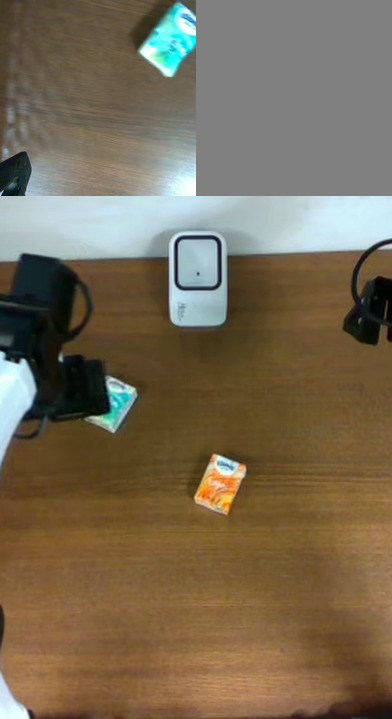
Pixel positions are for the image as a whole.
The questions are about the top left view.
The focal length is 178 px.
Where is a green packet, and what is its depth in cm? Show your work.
Location: (175, 39)
Opposite edges: (151, 64), (195, 14)
Span in pixels = √((195 − 151)² + (64 − 14)²) = 67 px
Real span ≈ 7.6 cm
Distance from the camera = focal length × real span ÷ span in pixels = 178 × 7.6 ÷ 67 = 20.2 cm
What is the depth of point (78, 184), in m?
0.292
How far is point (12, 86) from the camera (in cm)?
26.4
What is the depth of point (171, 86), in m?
0.251
